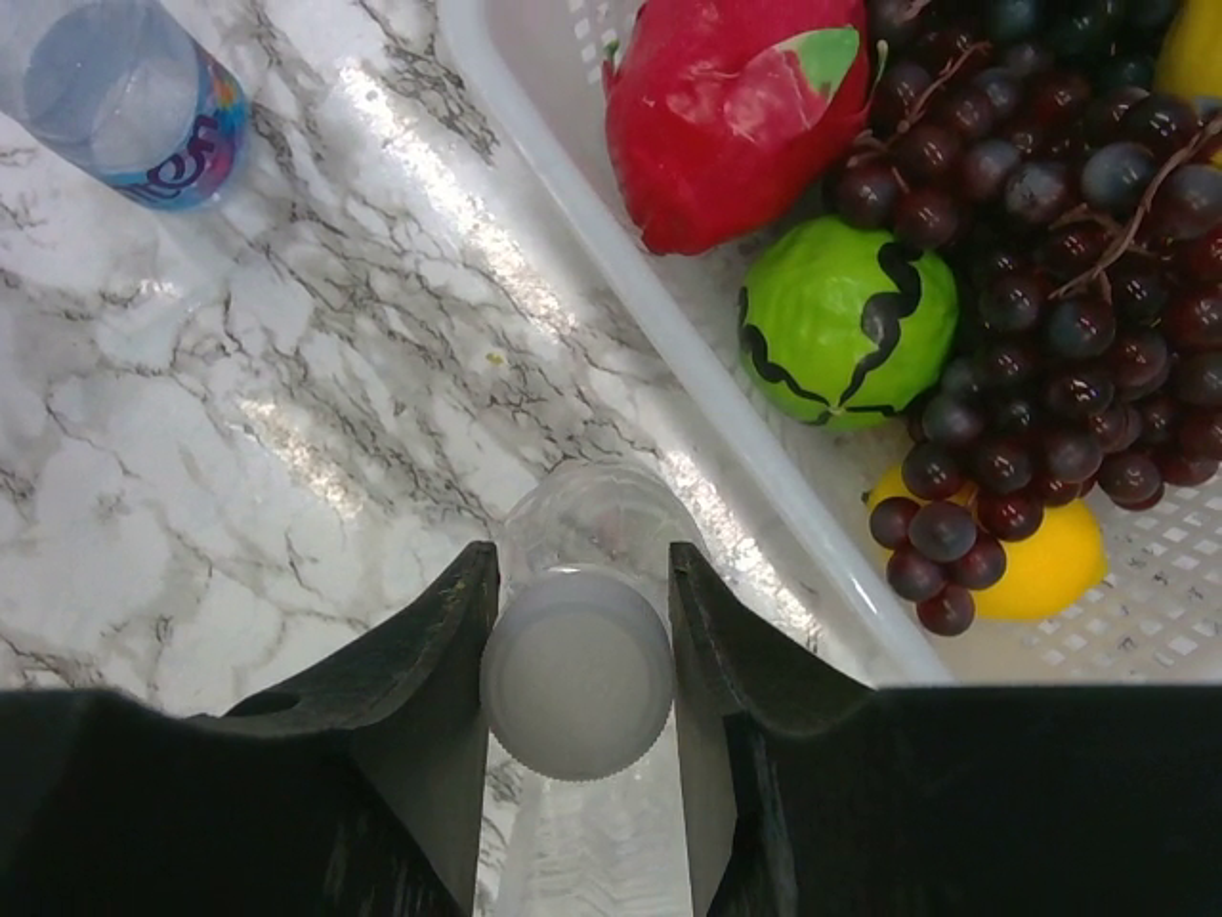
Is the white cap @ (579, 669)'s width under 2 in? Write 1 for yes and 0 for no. 1
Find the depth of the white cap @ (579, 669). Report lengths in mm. 115 mm, roughly.
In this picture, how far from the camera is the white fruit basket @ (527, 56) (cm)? About 26.0 cm from the camera.
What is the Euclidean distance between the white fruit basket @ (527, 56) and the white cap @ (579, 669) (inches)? Roughly 9.0 in in a straight line.
